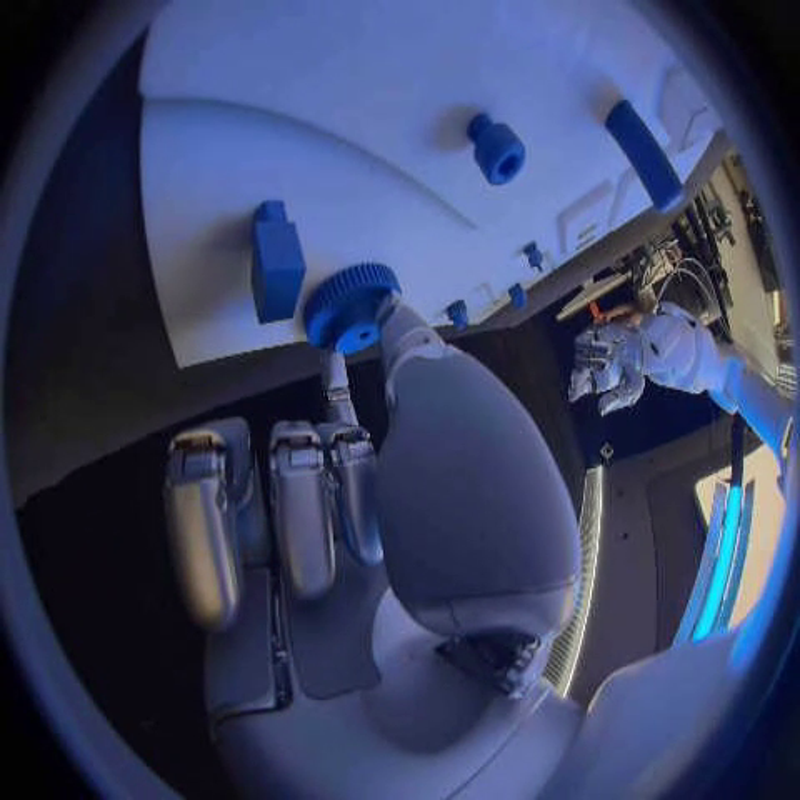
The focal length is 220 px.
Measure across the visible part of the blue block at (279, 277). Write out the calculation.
Real span ≈ 3.3 cm
Endpoints: (279, 200), (279, 320)
Span in pixels = 320 - 200 = 120 px
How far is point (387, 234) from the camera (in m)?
0.097
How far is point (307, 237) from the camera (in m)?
0.077
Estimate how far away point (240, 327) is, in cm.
10.5
